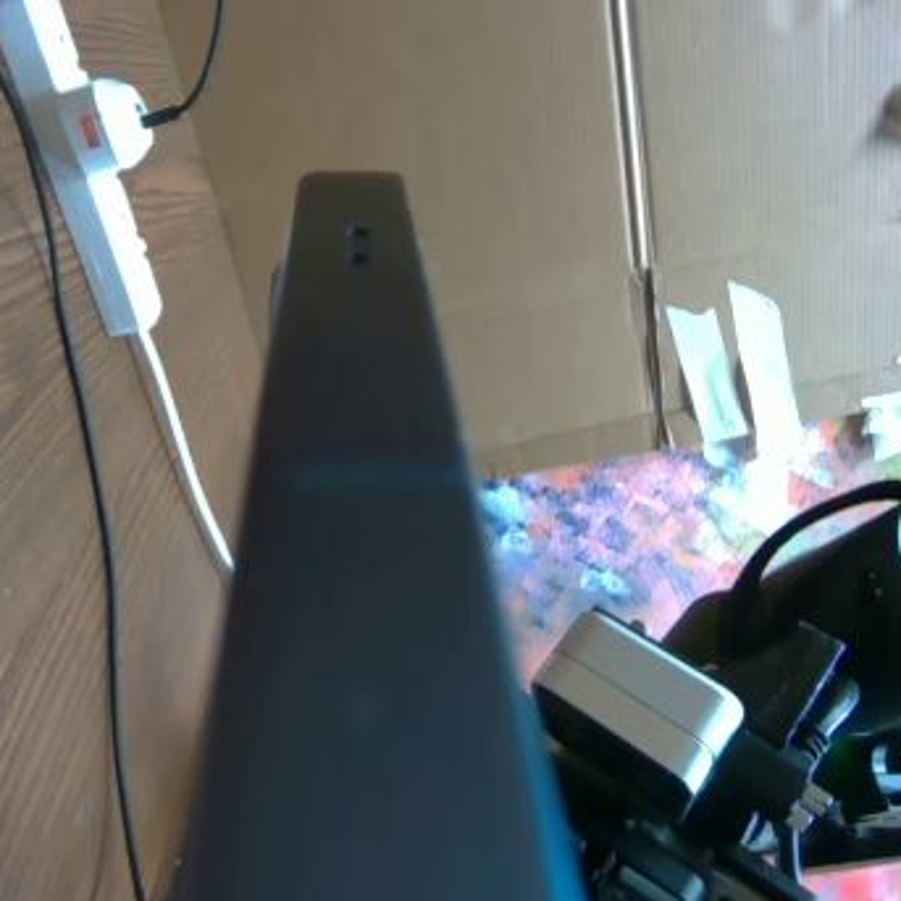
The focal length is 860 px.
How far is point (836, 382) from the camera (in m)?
0.976
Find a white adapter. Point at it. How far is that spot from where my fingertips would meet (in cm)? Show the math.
Where the fingertips would meet: at (350, 777), depth ~ 9.5 cm
White adapter: at (85, 109), depth ~ 48.4 cm
Forward = object depth - fingertip depth = 48.4 - 9.5 = 38.9 cm
Right of the fingertips ~ -15.5 cm
Down from the fingertips ~ -24.3 cm
Distance = sqrt(forward**2 + right**2 + down**2) = sqrt(38.9**2 + (-15.5)**2 + (-24.3)**2) = 48.4 cm
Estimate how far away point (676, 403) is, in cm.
99.1
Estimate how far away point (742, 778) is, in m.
0.188
